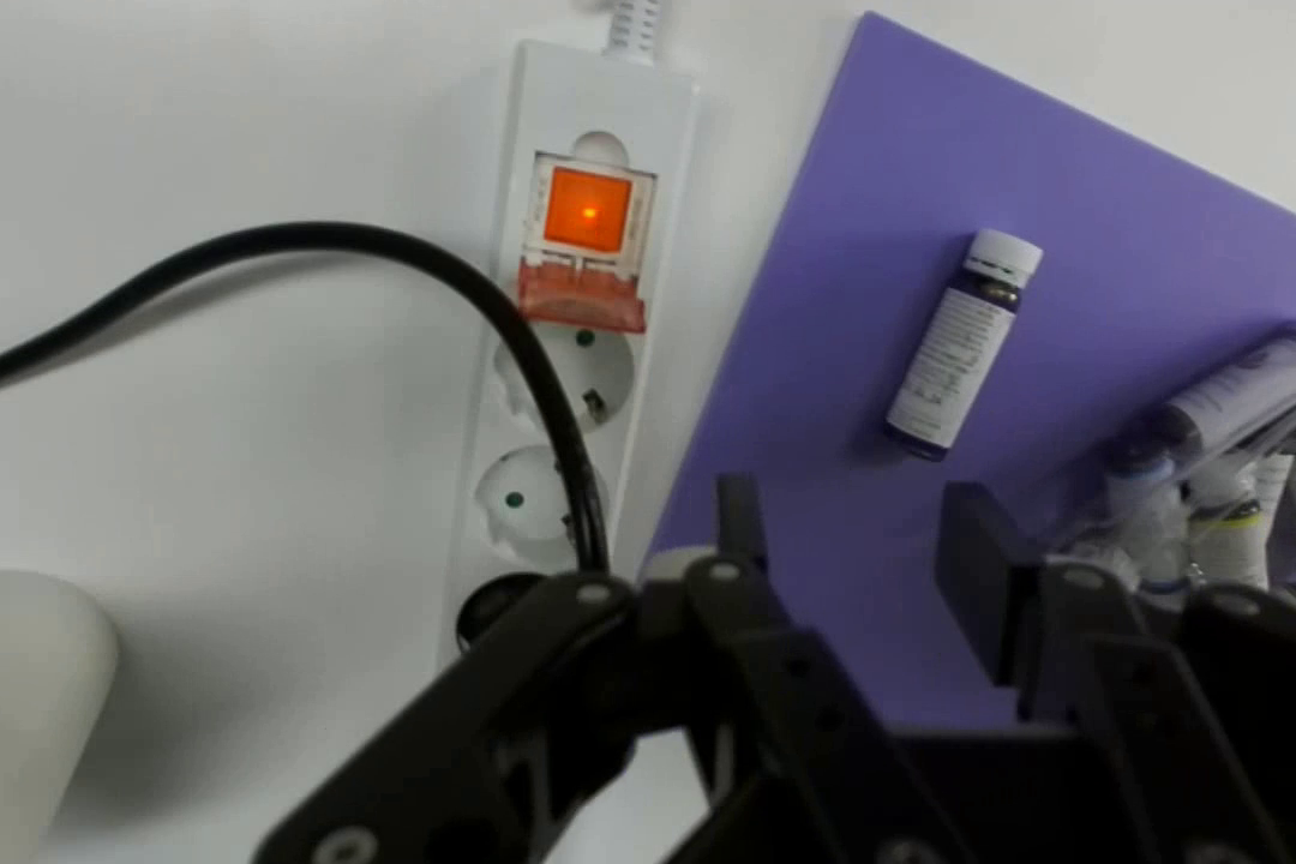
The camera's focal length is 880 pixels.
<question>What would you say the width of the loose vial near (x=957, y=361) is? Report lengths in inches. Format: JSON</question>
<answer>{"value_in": 1.0}</answer>
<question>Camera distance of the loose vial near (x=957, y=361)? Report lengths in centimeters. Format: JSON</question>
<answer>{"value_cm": 29.2}</answer>
